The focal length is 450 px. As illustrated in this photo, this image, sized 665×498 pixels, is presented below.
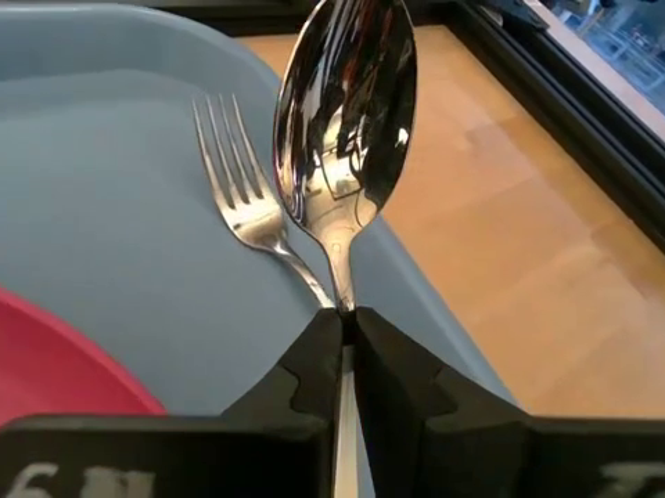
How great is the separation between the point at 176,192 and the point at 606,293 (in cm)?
22.5

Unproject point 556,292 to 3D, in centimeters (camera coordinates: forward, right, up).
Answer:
(23.5, 11.3, -2.2)

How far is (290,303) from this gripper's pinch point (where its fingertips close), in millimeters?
61

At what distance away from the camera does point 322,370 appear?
7.2 cm

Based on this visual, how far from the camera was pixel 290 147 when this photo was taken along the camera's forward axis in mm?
112

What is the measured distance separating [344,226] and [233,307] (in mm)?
65

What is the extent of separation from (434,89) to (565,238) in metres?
0.124

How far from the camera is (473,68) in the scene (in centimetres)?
33.3

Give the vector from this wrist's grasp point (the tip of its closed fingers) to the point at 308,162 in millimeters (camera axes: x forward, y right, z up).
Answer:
(3, -8, 42)

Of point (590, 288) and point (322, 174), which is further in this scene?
point (590, 288)

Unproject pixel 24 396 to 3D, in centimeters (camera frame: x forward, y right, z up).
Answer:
(10.1, -7.4, -3.5)

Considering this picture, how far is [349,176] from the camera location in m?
0.115

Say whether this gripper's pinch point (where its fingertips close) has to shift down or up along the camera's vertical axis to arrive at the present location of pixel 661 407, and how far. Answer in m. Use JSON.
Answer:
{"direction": "down", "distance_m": 0.054}

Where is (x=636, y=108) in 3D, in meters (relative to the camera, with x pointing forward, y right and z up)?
(0.341, 0.220, 0.102)

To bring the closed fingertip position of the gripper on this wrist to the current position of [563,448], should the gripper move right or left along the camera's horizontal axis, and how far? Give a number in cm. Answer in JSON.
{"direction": "right", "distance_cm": 1.6}

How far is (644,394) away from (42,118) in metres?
0.293

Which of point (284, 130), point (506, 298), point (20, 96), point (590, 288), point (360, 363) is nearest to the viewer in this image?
point (360, 363)

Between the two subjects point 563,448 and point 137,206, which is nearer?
point 563,448

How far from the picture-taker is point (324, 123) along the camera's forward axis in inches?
4.41

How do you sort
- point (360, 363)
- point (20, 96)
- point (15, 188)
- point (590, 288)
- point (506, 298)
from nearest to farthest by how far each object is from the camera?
point (360, 363)
point (15, 188)
point (20, 96)
point (506, 298)
point (590, 288)

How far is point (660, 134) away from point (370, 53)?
311 mm

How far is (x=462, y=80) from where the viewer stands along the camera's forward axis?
1.040 ft

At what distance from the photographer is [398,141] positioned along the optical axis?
0.380 feet

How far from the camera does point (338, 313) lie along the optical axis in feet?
0.334

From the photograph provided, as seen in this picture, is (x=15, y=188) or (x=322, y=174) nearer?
(x=322, y=174)

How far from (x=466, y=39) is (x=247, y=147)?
23.7 centimetres

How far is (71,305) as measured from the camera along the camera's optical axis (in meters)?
0.139
